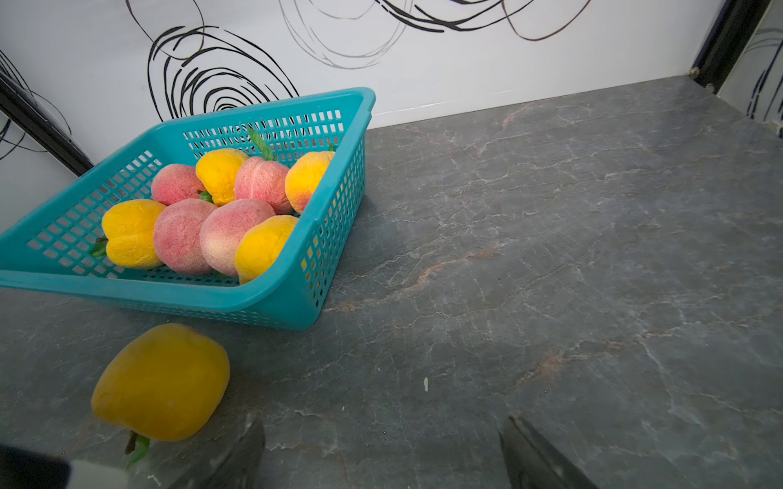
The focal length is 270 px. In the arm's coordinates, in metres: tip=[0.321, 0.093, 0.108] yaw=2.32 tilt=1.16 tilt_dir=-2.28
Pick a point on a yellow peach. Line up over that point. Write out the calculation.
Yellow peach: pixel (163, 381)
Spot straight below the gripper: (433, 440)
Offset right in the picture ≈ -0.164 m
Offset up in the picture ≈ 0.026 m
Picture right, in the arm's axes = (cos(yaw), sin(yaw)) = (cos(2.32), sin(2.32)) = (-0.681, 0.732)
Picture up, in the arm's axes = (-sin(yaw), cos(yaw)) = (-0.732, -0.681)
Move = offset right × picture right + offset up × picture up = -0.164 × (-0.681, 0.732) + 0.026 × (-0.732, -0.681) = (0.093, -0.138) m
Goal = tip + move = (0.321, 0.093) + (0.093, -0.138) = (0.414, -0.045) m
Distance to move = √(0.093² + (-0.138)²) = 0.166 m
Lined up before moving (within 0.02 m)? 0.166 ≥ 0.02, so no
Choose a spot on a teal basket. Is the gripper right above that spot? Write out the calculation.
Teal basket: pixel (127, 291)
Spot straight below the gripper: (433, 440)
Offset right in the picture ≈ -0.172 m
Offset up in the picture ≈ 0.065 m
Picture right, in the arm's axes = (cos(yaw), sin(yaw)) = (cos(2.32), sin(2.32)) = (-0.681, 0.732)
Picture up, in the arm's axes = (-sin(yaw), cos(yaw)) = (-0.732, -0.681)
Move = offset right × picture right + offset up × picture up = -0.172 × (-0.681, 0.732) + 0.065 × (-0.732, -0.681) = (0.070, -0.170) m
Goal = tip + move = (0.321, 0.093) + (0.070, -0.170) = (0.391, -0.077) m
Distance to move = √(0.070² + (-0.170)²) = 0.184 m
Lined up (within 0.02 m)? 0.184 ≥ 0.02, so no
